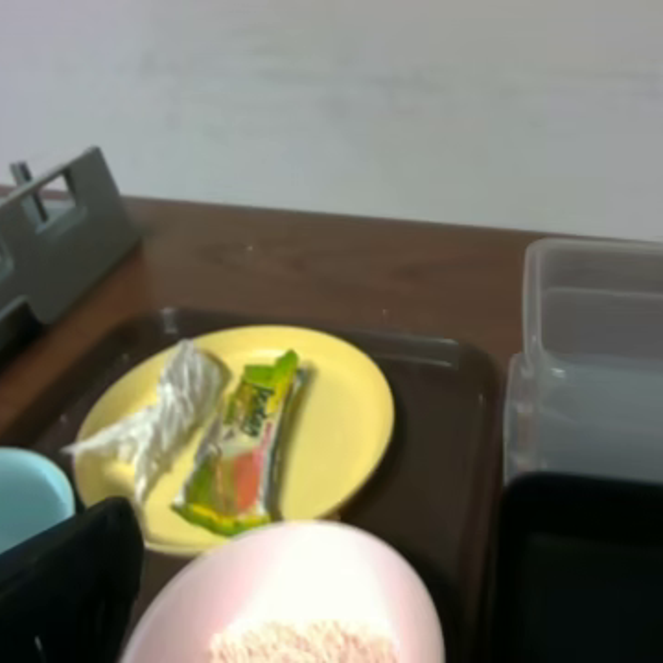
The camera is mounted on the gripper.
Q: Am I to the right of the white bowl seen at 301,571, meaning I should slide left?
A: yes
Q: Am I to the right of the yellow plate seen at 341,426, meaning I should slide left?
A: yes
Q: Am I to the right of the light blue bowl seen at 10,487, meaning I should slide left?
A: yes
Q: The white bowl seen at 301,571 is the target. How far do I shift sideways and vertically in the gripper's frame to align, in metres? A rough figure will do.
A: To line the gripper up with the white bowl seen at 301,571 in its own frame, it should move 0.06 m left and 0.14 m down.
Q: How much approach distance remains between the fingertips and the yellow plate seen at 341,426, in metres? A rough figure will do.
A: That'd be 0.25 m.
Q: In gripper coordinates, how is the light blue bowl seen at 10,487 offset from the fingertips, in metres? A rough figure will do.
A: Go 0.21 m left, 0.13 m down and 0.17 m forward.
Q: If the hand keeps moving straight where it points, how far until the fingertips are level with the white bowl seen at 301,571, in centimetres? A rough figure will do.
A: Estimated 13 cm.
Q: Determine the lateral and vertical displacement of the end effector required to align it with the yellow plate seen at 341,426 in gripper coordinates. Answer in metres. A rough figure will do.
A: Aligning the claw with the yellow plate seen at 341,426 in the tool frame takes 0.05 m left and 0.14 m down.
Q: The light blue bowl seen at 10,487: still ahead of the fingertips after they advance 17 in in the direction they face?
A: no
